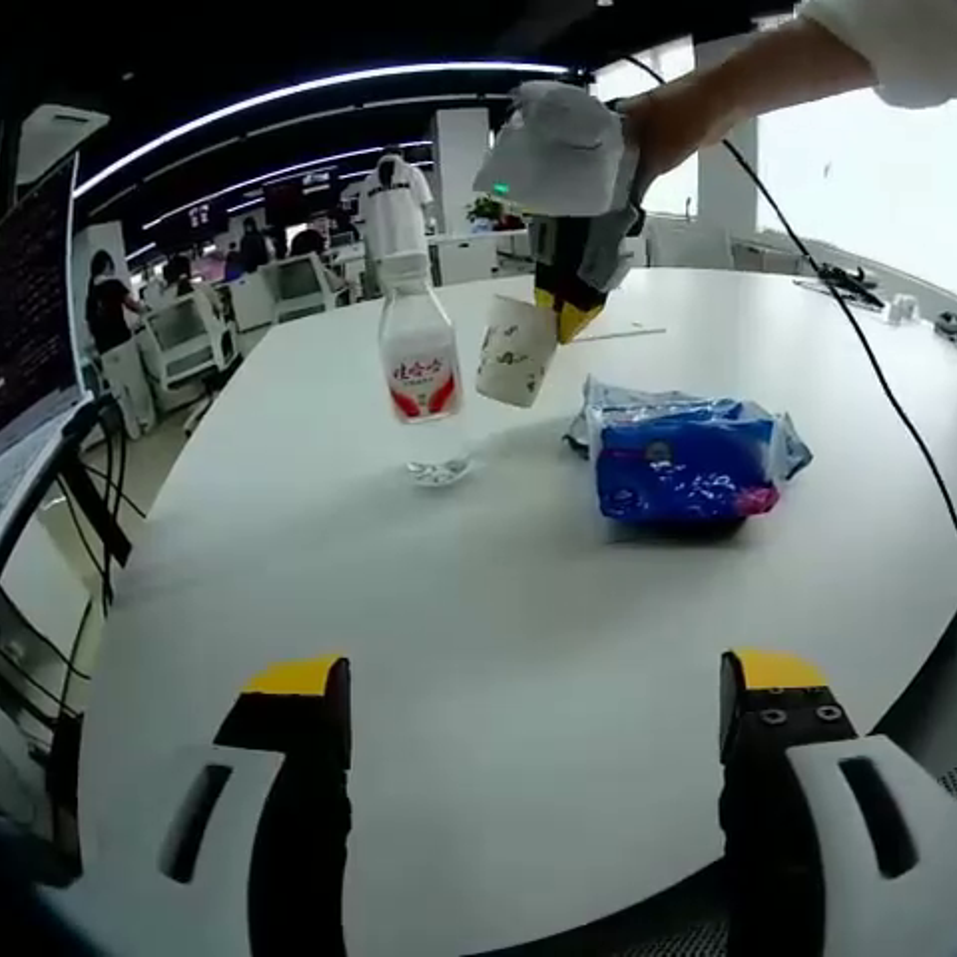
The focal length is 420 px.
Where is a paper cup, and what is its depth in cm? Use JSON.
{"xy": [515, 353], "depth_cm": 31.1}
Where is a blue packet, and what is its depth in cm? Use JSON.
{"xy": [686, 459], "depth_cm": 28.2}
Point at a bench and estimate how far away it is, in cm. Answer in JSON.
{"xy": [483, 658], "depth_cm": 20.6}
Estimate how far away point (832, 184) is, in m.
1.643
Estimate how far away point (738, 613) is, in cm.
21.8
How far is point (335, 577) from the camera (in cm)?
25.3
